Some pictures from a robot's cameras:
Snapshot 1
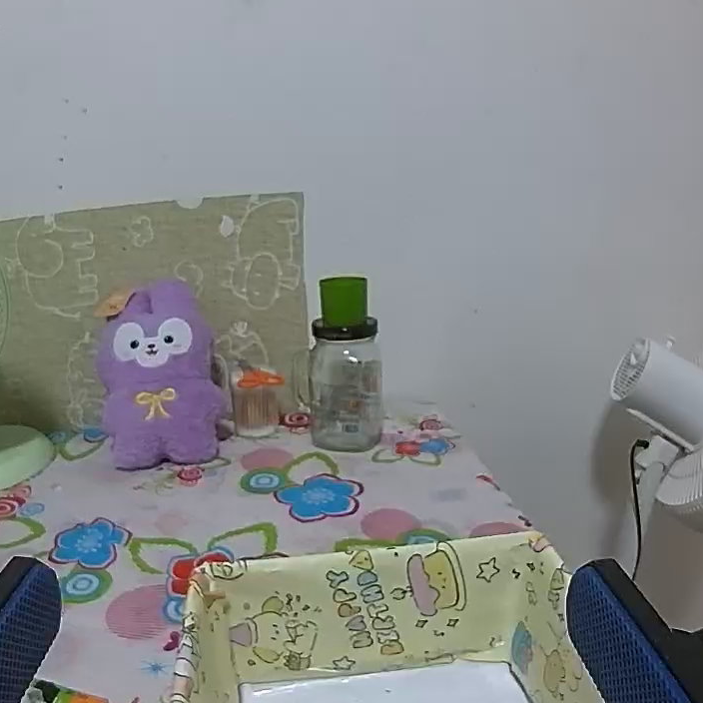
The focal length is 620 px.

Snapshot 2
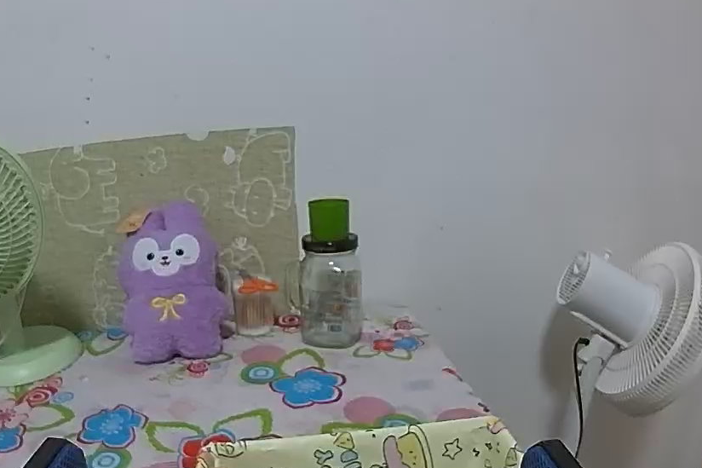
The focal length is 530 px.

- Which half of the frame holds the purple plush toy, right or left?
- left
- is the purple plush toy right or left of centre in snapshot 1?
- left
